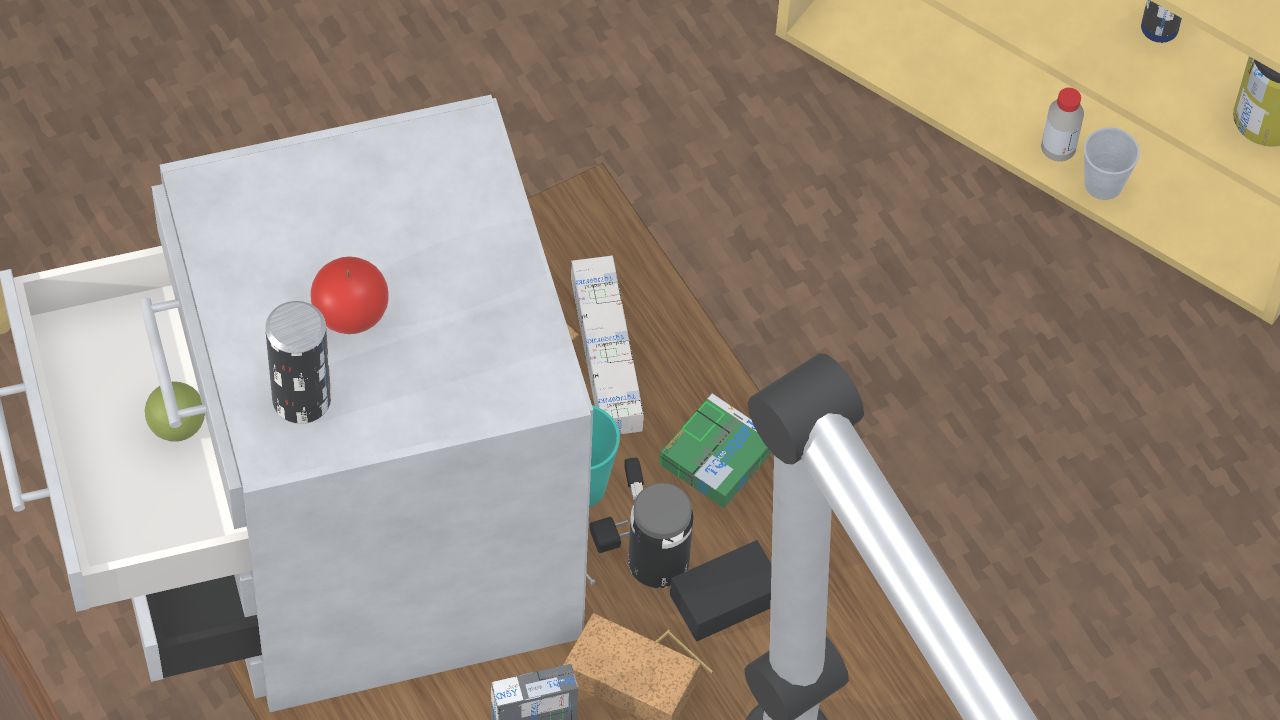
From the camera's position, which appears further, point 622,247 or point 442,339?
point 622,247

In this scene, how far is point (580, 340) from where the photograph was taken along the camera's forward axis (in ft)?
13.56

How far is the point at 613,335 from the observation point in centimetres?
409.3

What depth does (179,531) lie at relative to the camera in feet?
12.10

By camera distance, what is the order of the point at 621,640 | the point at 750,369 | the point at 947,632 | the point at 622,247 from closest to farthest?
the point at 947,632 < the point at 621,640 < the point at 622,247 < the point at 750,369

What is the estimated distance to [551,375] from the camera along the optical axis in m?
3.58

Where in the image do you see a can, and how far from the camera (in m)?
(298,362), 3.450 m

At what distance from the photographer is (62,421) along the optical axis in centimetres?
374.4

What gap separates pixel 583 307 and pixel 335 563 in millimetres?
548

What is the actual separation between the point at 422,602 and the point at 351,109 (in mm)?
1544

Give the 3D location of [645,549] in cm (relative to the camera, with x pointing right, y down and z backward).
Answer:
(0.5, 18.8, -391.8)

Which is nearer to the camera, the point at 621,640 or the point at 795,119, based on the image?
the point at 621,640

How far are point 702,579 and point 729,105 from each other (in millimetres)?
1404

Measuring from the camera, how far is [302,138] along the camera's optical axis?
3704 mm

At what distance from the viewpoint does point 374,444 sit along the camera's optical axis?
11.617 ft

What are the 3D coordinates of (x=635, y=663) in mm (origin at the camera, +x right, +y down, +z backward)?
(-4, 300, -3899)

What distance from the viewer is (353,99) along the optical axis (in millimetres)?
5225

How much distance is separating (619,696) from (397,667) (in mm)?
221
